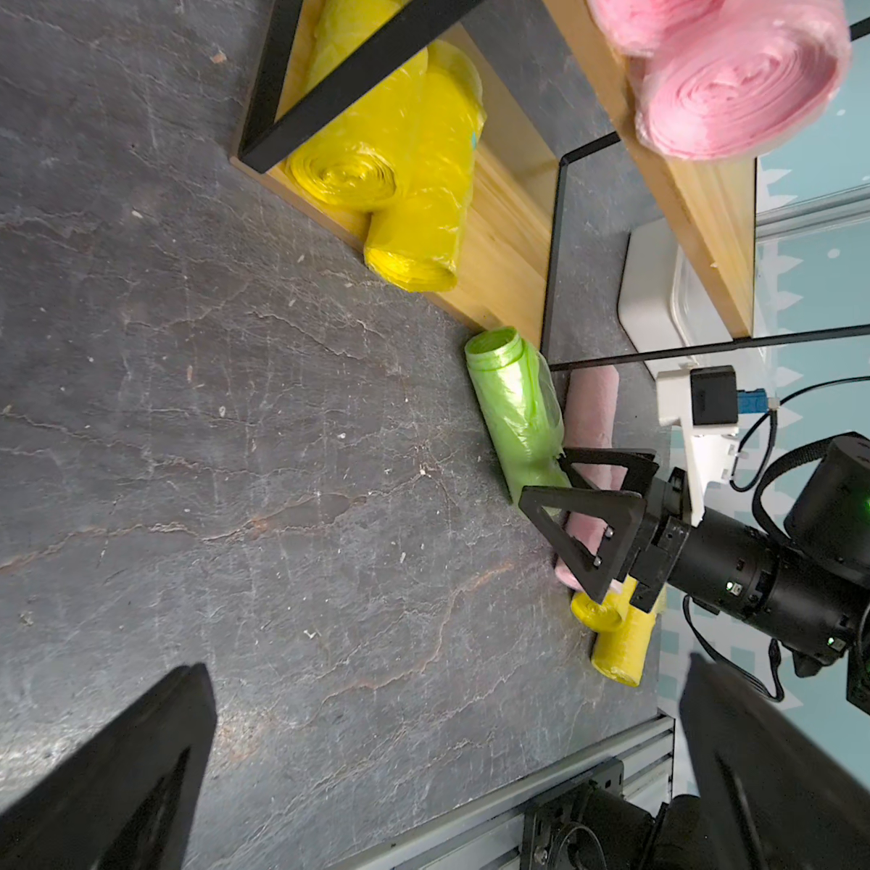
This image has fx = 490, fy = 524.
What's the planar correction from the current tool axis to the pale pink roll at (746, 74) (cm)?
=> 10.0 right, 11.1 up
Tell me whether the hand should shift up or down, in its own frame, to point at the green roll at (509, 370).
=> down
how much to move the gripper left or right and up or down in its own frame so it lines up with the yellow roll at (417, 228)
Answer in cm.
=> 1.3 left, 5.6 up
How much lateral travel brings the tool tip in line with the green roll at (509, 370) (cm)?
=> 4.9 right
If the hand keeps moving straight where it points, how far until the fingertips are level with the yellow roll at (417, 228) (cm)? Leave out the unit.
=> 22.7
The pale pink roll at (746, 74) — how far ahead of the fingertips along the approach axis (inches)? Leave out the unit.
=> 5.0
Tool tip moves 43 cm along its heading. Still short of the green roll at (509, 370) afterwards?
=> no
